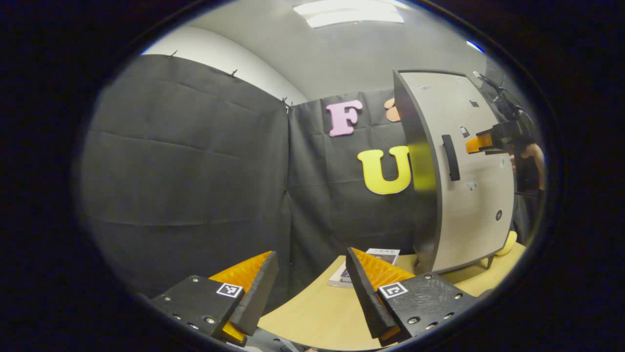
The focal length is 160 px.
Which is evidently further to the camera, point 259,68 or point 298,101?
point 298,101

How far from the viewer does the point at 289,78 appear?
2.254 metres

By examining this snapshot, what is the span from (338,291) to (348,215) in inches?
22.79

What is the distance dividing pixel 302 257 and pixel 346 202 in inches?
23.50

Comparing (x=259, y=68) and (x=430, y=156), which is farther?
(x=259, y=68)

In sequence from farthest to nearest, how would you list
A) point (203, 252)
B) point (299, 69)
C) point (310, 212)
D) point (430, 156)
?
point (299, 69), point (310, 212), point (203, 252), point (430, 156)

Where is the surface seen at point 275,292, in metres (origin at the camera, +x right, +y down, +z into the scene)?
(-0.235, 0.874, 0.745)

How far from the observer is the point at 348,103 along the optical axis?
114.5 centimetres

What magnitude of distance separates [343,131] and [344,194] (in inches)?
21.36

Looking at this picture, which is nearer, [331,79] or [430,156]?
[430,156]

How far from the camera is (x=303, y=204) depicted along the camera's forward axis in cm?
110.5

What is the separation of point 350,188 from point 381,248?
1.715 feet

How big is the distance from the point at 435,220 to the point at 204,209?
927 mm

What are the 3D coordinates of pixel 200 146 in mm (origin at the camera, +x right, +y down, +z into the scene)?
(-555, -175, 631)

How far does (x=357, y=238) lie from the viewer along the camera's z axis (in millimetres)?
945

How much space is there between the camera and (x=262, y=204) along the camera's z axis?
0.912 m

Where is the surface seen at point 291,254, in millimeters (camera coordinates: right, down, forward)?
(-150, 675, 1056)

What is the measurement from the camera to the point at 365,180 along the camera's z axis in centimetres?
97.1

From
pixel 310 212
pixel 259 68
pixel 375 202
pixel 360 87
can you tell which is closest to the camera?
pixel 375 202

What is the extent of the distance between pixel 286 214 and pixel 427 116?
1041mm

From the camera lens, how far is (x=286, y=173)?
1.178 meters

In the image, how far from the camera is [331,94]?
2.740 m

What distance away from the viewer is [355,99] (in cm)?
115.3
